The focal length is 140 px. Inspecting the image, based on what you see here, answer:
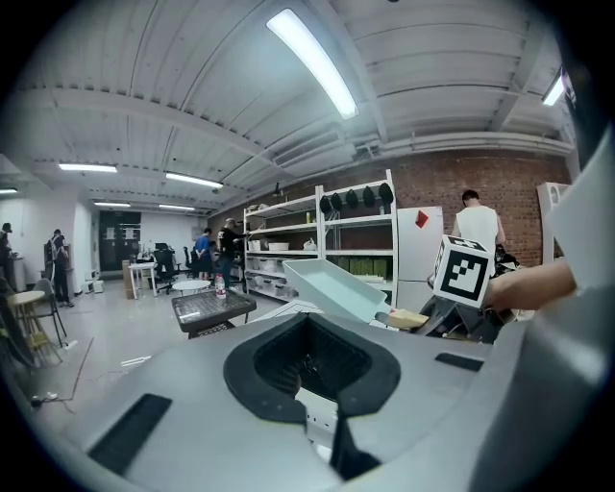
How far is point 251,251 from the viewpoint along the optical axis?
2.910m

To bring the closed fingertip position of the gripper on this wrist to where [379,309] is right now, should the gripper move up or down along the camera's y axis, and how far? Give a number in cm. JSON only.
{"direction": "down", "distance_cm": 6.1}

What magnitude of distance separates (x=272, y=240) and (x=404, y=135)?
323.8 centimetres

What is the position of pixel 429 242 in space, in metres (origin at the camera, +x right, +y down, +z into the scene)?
(1.345, -0.022, 1.301)

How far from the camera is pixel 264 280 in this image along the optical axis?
107.27 inches

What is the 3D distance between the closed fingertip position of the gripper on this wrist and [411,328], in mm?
205

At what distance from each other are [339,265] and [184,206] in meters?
5.396

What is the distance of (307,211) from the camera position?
2880 mm

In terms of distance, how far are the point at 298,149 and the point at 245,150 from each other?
854 millimetres

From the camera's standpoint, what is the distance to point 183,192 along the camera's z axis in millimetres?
3634

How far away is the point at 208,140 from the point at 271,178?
1.775m

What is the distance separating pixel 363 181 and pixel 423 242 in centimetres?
144.0

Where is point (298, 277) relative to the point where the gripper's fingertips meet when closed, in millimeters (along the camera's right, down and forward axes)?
(-21, 6, 150)

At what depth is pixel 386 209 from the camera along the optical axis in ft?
6.422

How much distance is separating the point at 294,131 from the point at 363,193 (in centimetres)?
144.5

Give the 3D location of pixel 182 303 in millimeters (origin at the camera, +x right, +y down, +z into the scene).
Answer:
(-1107, 527, 1016)

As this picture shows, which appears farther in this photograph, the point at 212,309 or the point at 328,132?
the point at 328,132

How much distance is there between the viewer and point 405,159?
1830 mm

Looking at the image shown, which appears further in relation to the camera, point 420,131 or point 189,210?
point 189,210

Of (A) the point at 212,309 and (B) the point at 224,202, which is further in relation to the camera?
(B) the point at 224,202

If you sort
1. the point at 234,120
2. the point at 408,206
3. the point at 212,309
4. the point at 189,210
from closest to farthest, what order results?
the point at 212,309
the point at 234,120
the point at 408,206
the point at 189,210

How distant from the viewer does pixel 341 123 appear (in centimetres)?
169.7

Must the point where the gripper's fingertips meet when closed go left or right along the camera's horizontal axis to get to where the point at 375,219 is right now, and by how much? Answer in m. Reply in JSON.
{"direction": "right", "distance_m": 0.823}

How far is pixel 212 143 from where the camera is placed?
74.90 inches

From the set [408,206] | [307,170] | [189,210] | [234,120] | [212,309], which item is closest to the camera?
[212,309]

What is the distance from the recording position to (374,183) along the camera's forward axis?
1.591 m

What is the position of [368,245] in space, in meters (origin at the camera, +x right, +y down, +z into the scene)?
(0.997, 0.014, 2.189)
